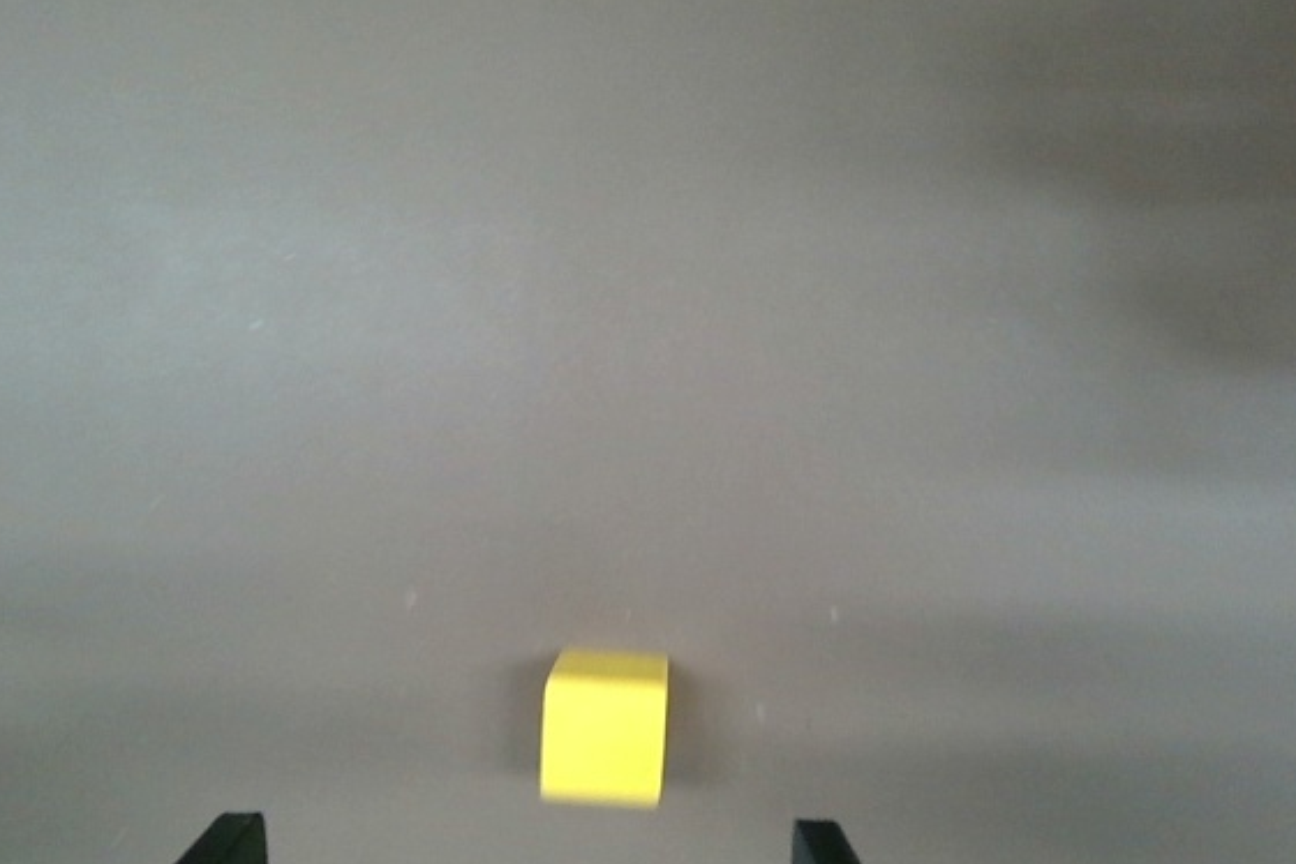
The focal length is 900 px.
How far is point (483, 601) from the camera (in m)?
0.41
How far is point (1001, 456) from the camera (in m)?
0.38
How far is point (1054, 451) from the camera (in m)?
0.38
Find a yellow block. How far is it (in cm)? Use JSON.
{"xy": [604, 721], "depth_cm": 36.1}
